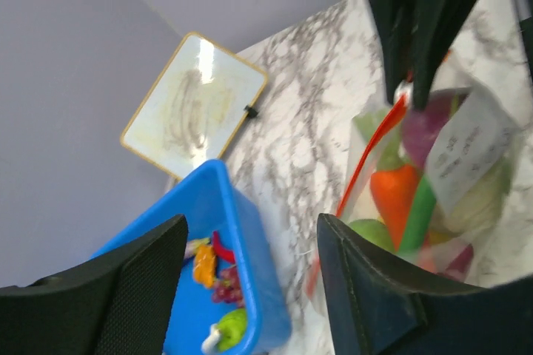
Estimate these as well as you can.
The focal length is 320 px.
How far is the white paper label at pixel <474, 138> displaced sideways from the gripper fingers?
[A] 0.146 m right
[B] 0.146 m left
[A] 0.146 m right
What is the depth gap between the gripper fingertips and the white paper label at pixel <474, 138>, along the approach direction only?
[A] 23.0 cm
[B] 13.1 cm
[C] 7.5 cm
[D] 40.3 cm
[C] 7.5 cm
